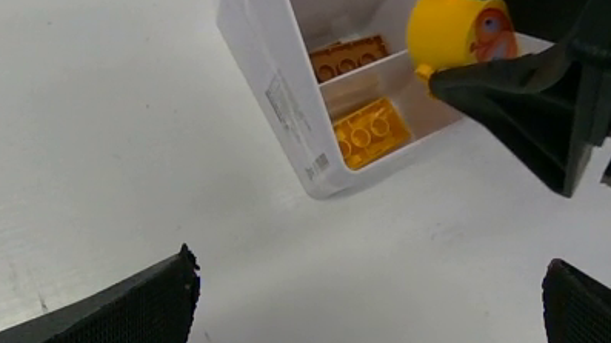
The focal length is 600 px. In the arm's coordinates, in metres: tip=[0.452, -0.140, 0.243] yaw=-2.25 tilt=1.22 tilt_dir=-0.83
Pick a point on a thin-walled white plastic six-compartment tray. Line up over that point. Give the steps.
Thin-walled white plastic six-compartment tray: pixel (271, 39)
Going straight down, the gripper lands at: (229, 335)
Gap right in the image ≈ -0.003 m
Gap up in the image ≈ 0.152 m
Image right, in the arm's axes = (cos(yaw), sin(yaw)) = (cos(-2.25), sin(-2.25)) = (-0.628, -0.778)
Image up, in the arm's axes = (-sin(yaw), cos(yaw)) = (0.778, -0.628)
Move = gap right × image right + gap up × image up = -0.003 × (-0.628, -0.778) + 0.152 × (0.778, -0.628) = (0.120, -0.093) m
Goal = tip + move = (0.452, -0.140) + (0.120, -0.093) = (0.572, -0.233) m
Distance to move = √(0.120² + (-0.093)²) = 0.152 m
Lined up already (within 0.02 m)? 0.152 ≥ 0.02, so no
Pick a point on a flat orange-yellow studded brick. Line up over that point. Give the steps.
Flat orange-yellow studded brick: pixel (370, 131)
Going straight down, the gripper lands at: (229, 335)
Gap right in the image ≈ 0.074 m
Gap up in the image ≈ 0.133 m
Image right, in the arm's axes = (cos(yaw), sin(yaw)) = (cos(-2.25), sin(-2.25)) = (-0.628, -0.778)
Image up, in the arm's axes = (-sin(yaw), cos(yaw)) = (0.778, -0.628)
Move = gap right × image right + gap up × image up = 0.074 × (-0.628, -0.778) + 0.133 × (0.778, -0.628) = (0.057, -0.141) m
Goal = tip + move = (0.452, -0.140) + (0.057, -0.141) = (0.509, -0.281) m
Distance to move = √(0.057² + (-0.141)²) = 0.152 m
Lined up already (within 0.02 m)? 0.152 ≥ 0.02, so no
